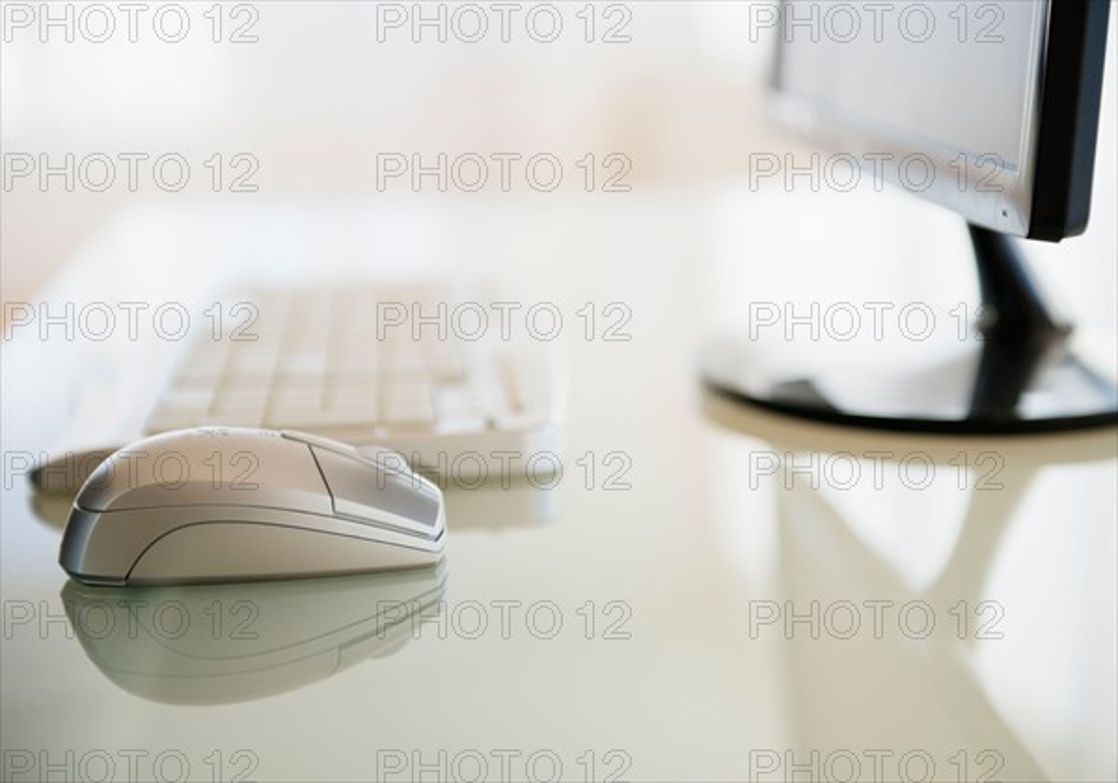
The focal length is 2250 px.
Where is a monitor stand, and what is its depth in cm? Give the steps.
Location: (999, 383)
Edges: (708, 386), (1111, 345)
Span in pixels = √((1111 − 708)² + (386 − 345)²) = 405 px
Real span ≈ 17.2 cm
Depth = focal length × real span / span in pixels = 2250 × 17.2 / 405 = 95.6 cm
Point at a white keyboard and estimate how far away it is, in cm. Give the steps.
Location: (366, 379)
Edges: (187, 357), (556, 401)
Span in pixels = √((556 − 187)² + (401 − 357)²) = 372 px
Real span ≈ 15.4 cm
Depth = focal length × real span / span in pixels = 2250 × 15.4 / 372 = 93.1 cm
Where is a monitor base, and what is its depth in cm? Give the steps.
Location: (925, 416)
Edges: (705, 383), (1115, 412)
Span in pixels = √((1115 − 705)² + (412 − 383)²) = 411 px
Real span ≈ 17.0 cm
Depth = focal length × real span / span in pixels = 2250 × 17.0 / 411 = 93.1 cm
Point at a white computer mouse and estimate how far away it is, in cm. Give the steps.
Location: (250, 509)
Edges: (68, 521), (440, 506)
Span in pixels = √((440 − 68)² + (521 − 506)²) = 372 px
Real span ≈ 12.7 cm
Depth = focal length × real span / span in pixels = 2250 × 12.7 / 372 = 76.8 cm
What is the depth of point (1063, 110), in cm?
77.6
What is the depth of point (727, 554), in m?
0.801
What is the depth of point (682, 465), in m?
0.889
